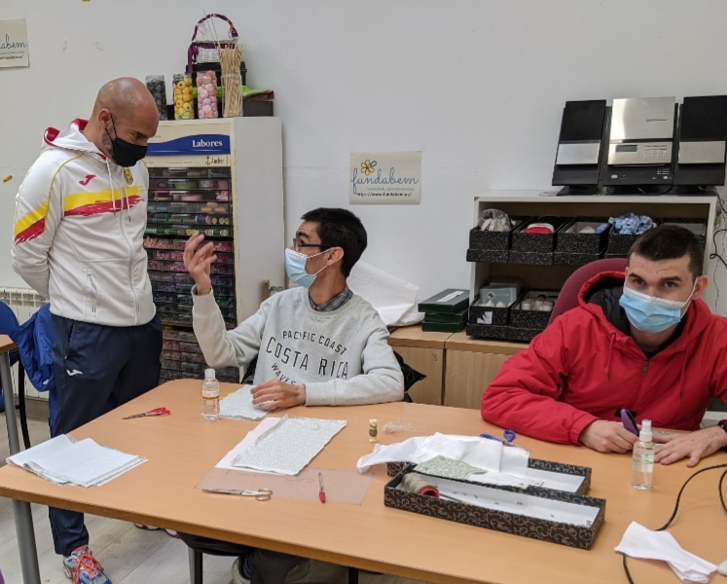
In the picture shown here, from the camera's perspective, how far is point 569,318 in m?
1.90

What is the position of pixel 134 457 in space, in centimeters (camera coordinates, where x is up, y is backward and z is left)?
(-40, -159, 56)

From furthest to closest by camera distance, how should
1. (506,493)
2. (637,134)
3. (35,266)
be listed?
(637,134) > (35,266) > (506,493)

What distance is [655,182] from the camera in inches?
102

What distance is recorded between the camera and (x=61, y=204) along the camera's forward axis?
2.22 m

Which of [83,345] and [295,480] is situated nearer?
[295,480]

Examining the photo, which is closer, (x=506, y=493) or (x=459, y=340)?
(x=506, y=493)

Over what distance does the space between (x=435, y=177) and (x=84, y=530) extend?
2177mm

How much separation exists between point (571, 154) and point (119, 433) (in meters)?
2.06

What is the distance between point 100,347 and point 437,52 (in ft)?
6.71

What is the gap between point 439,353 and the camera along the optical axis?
113 inches

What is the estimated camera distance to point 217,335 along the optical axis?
6.90 ft

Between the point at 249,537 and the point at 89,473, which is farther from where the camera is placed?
the point at 89,473

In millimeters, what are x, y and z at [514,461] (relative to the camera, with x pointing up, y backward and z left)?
(-384, -1473, -341)

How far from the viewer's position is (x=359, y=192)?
339 cm

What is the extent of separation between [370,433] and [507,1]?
2.22m

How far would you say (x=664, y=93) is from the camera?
2.85m

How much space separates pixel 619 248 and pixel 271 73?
6.50 feet

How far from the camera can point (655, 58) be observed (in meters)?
2.83

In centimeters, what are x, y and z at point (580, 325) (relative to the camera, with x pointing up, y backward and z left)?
(-10, -187, -62)

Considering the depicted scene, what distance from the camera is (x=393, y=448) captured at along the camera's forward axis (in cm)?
154

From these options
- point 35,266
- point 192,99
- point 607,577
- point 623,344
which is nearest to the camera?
point 607,577

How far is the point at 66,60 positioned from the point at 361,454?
330cm
